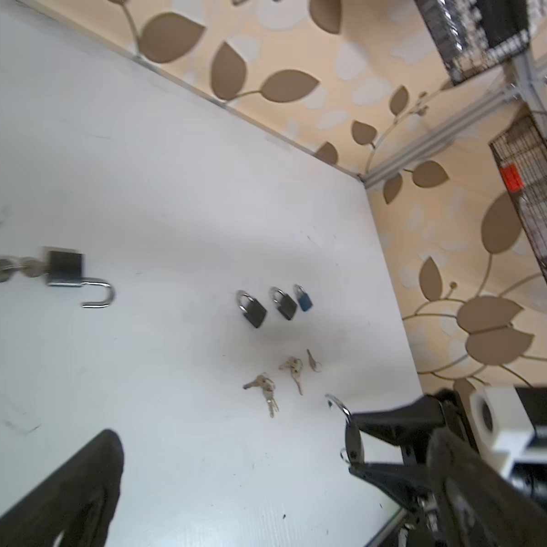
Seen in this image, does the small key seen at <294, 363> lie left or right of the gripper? right
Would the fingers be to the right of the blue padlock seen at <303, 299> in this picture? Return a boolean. false
